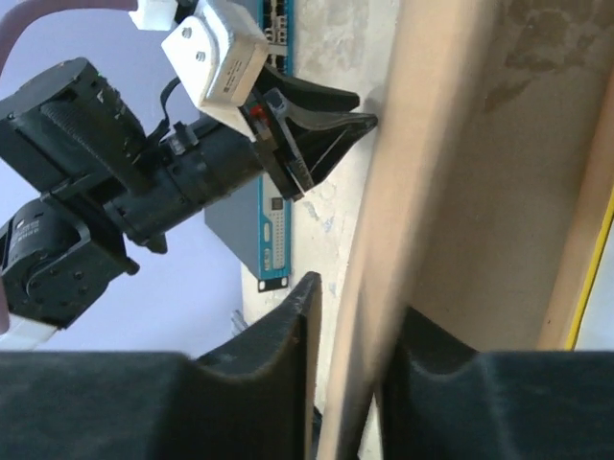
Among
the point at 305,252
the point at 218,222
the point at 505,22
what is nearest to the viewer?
the point at 505,22

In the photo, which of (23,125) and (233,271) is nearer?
(23,125)

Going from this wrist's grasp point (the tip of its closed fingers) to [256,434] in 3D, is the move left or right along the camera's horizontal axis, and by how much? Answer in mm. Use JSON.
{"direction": "left", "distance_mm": 21}

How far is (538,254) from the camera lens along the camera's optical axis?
0.738 feet

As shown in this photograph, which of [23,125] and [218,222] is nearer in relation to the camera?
[23,125]

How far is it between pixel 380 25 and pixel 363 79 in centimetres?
4.5

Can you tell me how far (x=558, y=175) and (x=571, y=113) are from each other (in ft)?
0.105

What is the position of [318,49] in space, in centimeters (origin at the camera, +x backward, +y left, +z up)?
(-43.1, -1.2, 18.6)

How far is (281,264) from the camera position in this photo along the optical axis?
0.550 meters

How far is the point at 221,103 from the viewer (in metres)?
0.231

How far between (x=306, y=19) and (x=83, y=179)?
293 mm

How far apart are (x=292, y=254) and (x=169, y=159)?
0.926 feet

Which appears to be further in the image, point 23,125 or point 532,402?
point 23,125

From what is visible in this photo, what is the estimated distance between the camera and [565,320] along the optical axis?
21.0cm

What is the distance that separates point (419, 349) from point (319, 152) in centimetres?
26.4

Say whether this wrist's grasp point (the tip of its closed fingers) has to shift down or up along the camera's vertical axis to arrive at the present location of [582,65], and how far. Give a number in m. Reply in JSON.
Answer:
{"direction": "up", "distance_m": 0.099}

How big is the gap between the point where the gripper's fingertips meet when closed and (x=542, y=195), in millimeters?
141

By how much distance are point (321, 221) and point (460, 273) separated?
207 mm

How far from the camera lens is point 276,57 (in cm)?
47.8

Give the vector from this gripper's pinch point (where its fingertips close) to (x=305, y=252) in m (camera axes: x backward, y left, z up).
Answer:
(-0.363, 0.014, -0.010)

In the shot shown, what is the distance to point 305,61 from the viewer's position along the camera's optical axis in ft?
1.501

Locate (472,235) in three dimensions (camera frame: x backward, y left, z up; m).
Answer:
(-0.268, -0.110, -0.003)

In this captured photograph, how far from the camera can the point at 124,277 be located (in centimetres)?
74.6

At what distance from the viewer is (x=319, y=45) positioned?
0.425 meters

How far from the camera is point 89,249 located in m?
0.281

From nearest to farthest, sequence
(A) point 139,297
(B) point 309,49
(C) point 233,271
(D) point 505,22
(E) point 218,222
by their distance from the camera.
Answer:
(D) point 505,22 → (B) point 309,49 → (E) point 218,222 → (A) point 139,297 → (C) point 233,271

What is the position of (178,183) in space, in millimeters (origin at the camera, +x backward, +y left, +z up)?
(-291, 85, 31)
